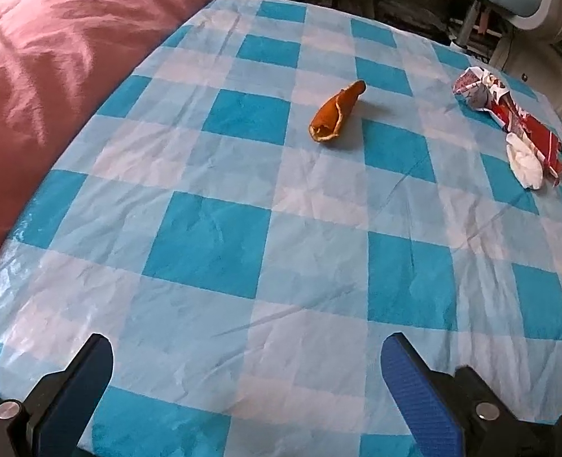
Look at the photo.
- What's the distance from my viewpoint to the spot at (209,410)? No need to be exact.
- 12 centimeters.
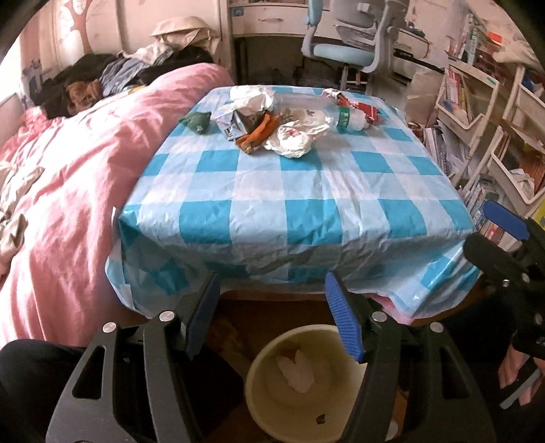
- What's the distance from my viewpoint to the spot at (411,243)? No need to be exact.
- 21 centimeters.
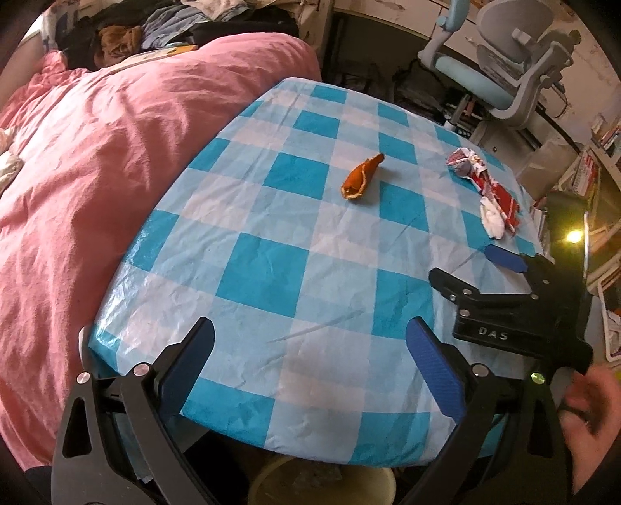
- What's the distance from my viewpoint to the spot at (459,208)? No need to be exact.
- 24 centimeters.
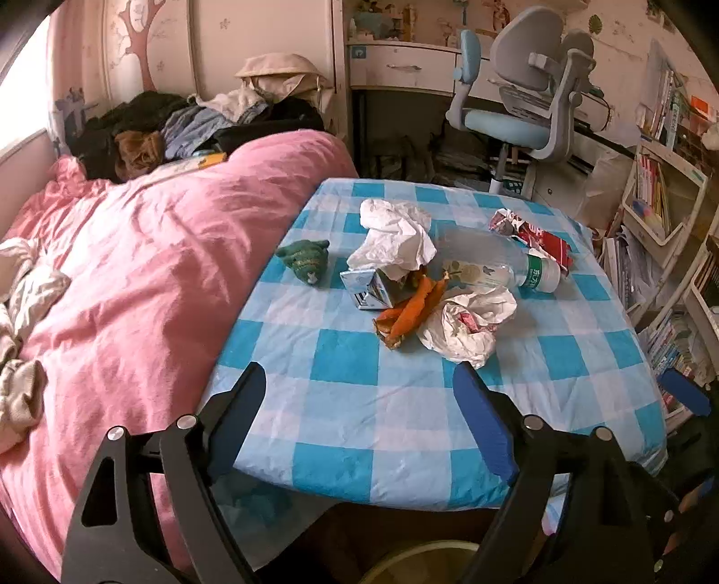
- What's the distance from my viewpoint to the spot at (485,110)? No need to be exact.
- 84 centimeters.
